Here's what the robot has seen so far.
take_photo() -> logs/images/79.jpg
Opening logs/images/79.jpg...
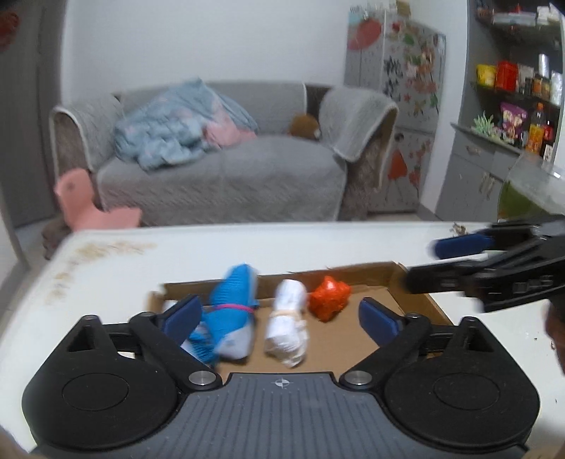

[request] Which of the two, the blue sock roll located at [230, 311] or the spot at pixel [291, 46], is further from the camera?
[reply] spot at pixel [291, 46]
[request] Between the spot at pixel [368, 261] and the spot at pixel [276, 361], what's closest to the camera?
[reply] spot at pixel [276, 361]
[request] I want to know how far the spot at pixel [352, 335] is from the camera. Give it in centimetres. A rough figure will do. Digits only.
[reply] 28
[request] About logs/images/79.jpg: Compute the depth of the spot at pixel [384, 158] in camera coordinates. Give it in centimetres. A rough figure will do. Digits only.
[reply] 117
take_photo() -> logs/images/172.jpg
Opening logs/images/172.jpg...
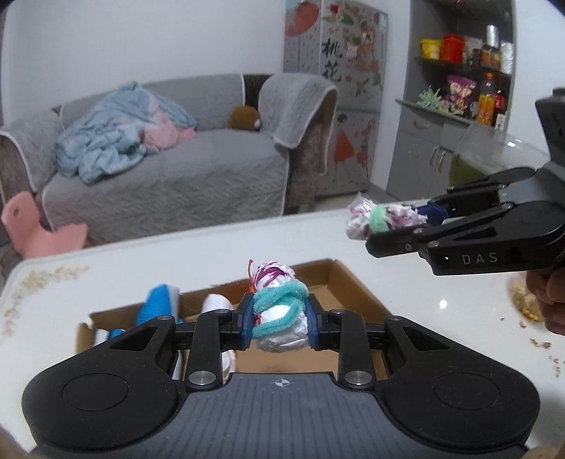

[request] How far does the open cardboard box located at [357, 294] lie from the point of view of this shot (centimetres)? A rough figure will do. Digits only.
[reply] 28
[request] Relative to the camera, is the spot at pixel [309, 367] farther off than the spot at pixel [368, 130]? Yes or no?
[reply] no
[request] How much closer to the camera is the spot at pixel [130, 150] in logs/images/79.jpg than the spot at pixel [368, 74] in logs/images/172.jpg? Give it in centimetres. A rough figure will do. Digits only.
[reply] 24
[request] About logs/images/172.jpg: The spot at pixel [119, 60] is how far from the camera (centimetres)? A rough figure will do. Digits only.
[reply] 106
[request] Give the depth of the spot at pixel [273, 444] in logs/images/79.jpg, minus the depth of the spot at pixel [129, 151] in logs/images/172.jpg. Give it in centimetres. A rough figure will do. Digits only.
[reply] -90
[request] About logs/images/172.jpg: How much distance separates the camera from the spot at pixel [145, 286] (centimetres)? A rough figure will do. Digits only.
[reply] 32
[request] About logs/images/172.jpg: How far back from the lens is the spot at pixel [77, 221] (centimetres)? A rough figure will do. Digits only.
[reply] 83
